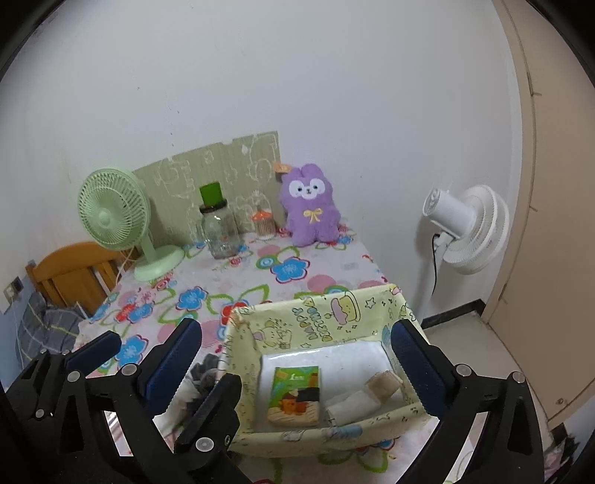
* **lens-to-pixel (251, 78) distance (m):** 0.47
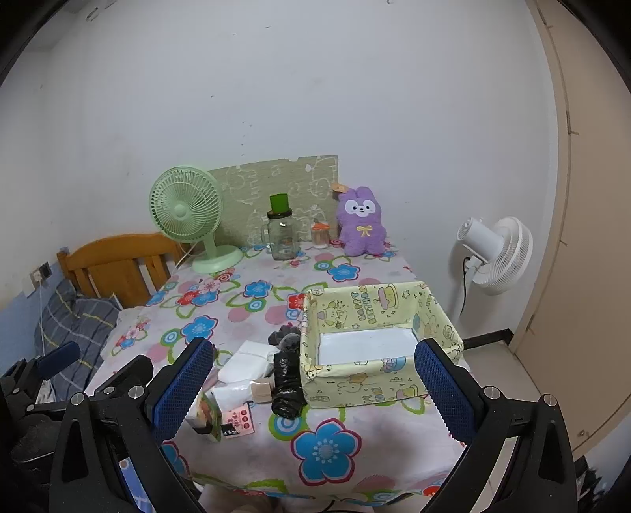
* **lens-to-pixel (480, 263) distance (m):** 0.69
